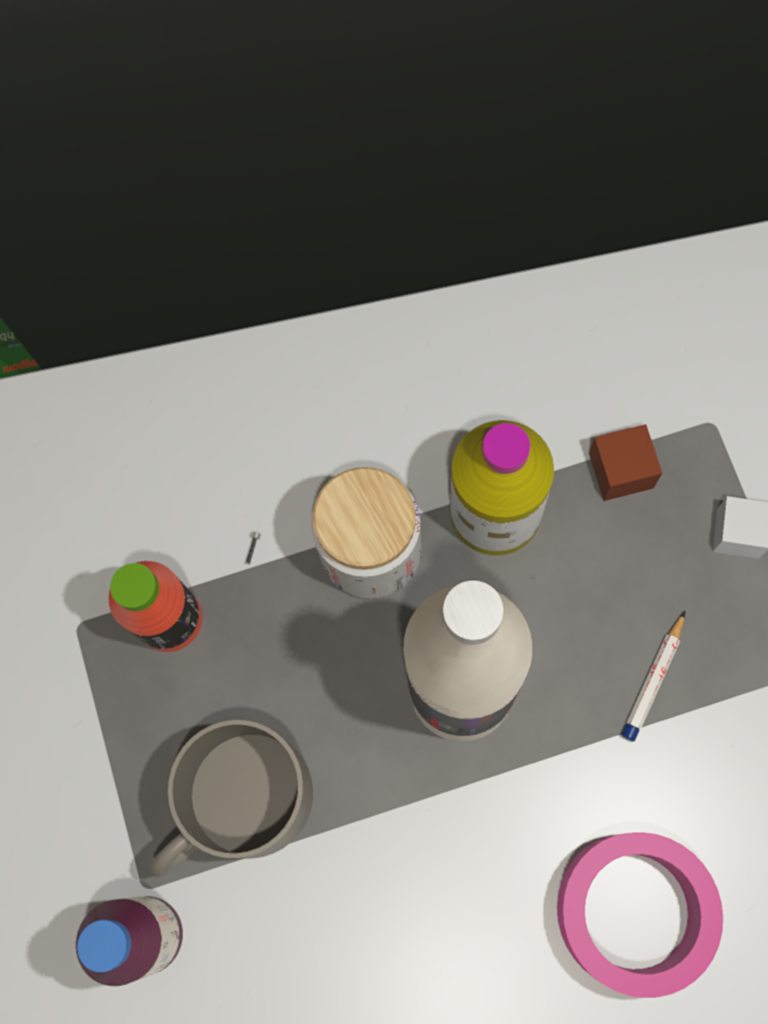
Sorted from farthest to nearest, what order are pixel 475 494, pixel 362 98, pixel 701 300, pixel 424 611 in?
pixel 362 98, pixel 701 300, pixel 475 494, pixel 424 611

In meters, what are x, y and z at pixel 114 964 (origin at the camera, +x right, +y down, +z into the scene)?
(-0.164, 0.275, 0.778)

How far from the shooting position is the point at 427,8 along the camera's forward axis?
1.020 meters

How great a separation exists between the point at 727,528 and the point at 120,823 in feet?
1.596

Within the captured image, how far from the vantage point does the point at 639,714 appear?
0.915 m

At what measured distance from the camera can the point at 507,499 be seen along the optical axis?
84.4 centimetres

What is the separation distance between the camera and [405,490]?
2.857 ft

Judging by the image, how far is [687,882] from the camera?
33.82 inches

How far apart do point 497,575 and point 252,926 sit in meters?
0.307

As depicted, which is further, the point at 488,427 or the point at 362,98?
the point at 362,98

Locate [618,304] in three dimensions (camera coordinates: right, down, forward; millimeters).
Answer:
(185, -164, 1011)

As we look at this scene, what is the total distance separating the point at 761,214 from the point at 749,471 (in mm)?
647

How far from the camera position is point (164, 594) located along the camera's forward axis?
2.825 ft

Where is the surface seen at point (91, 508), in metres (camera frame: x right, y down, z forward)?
(-0.225, -0.003, 0.984)

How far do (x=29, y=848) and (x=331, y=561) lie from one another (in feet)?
0.997

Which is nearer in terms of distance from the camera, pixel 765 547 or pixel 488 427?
pixel 488 427

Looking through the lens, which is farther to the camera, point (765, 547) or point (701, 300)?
point (701, 300)

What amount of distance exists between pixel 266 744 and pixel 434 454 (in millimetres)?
253

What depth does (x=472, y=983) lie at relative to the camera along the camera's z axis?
0.882 metres

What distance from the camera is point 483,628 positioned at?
642 mm

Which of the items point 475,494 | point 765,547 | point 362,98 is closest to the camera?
point 475,494

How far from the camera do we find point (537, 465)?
0.844m

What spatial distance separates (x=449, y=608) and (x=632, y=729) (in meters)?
0.321
